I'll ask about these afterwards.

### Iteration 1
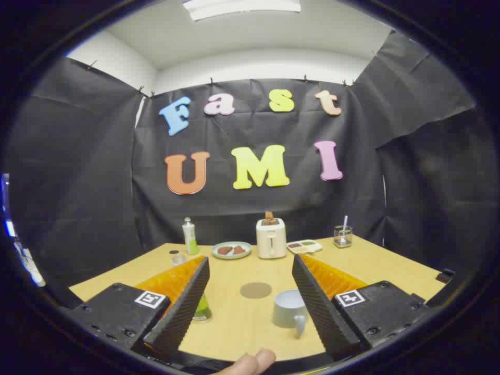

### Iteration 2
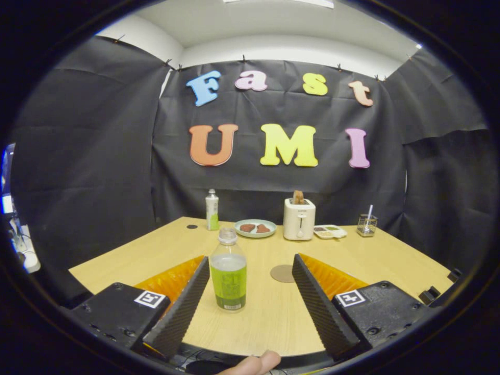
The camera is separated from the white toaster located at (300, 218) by 0.638m.
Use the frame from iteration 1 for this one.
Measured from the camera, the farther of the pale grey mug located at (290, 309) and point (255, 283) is point (255, 283).
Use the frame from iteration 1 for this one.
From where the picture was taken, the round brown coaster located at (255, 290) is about 0.401m away.
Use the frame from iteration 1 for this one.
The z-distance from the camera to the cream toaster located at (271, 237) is 0.660m.
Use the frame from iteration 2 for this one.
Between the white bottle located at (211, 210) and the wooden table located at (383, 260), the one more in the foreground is the wooden table.
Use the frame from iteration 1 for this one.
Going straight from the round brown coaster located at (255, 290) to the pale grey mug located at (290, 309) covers 0.219m.
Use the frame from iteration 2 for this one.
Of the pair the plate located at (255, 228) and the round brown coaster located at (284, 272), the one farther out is the plate.
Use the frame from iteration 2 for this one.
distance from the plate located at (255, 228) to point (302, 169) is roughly 0.477m
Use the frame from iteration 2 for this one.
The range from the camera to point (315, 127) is 0.942m.
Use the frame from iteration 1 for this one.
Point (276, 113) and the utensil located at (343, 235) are 0.988m apart.
